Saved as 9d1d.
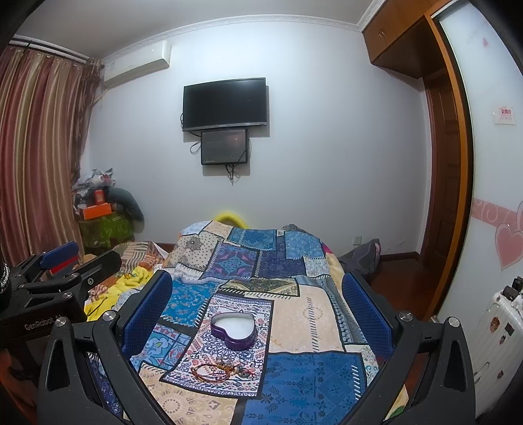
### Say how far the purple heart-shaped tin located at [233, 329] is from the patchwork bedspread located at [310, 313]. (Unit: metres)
About 0.21 m.

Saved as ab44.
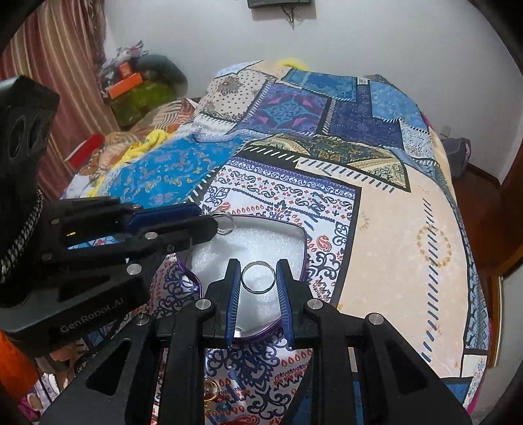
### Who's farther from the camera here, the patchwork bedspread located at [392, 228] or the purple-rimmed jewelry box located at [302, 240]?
The more distant is the patchwork bedspread.

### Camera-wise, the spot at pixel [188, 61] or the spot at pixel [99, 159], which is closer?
Going with the spot at pixel [99, 159].

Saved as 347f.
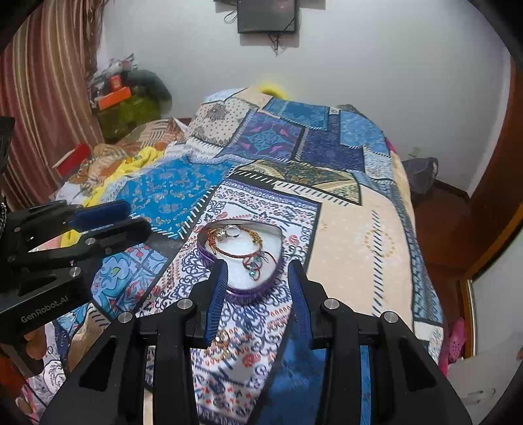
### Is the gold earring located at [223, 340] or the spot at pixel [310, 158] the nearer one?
Closer: the gold earring located at [223, 340]

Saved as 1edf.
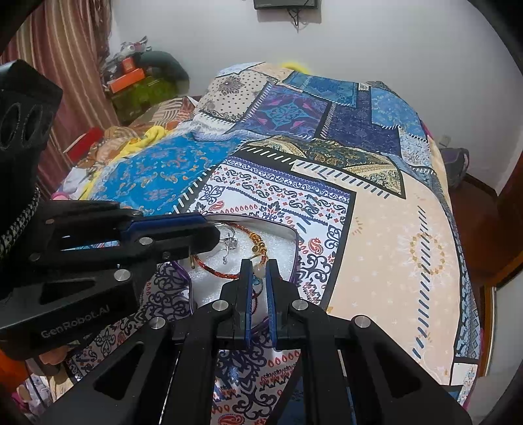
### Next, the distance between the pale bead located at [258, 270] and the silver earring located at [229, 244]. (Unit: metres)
0.03 m

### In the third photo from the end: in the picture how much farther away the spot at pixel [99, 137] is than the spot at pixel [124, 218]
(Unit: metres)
0.82 m behind.

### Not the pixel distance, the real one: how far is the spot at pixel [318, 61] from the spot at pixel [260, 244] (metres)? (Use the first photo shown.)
It's about 1.70 m.

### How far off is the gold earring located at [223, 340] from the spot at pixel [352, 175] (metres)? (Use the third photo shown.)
My estimate is 0.45 m.

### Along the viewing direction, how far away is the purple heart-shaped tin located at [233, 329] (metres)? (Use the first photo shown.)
Somewhere near 0.39 m.

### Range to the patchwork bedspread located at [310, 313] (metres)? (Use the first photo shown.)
It's 0.48 m away.

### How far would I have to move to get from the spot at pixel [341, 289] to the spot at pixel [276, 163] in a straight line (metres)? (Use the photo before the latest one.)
Around 0.32 m, point to point.

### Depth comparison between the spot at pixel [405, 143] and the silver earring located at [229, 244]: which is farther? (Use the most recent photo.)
That's the spot at pixel [405, 143].

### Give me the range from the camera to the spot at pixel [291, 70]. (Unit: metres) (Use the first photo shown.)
1.44 m or so.

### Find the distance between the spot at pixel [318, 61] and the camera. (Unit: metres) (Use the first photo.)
Somewhere near 1.39 m.

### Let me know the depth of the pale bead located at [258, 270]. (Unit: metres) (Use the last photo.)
0.14 m or so.

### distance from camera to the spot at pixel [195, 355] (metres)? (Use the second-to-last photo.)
That's 0.16 m.

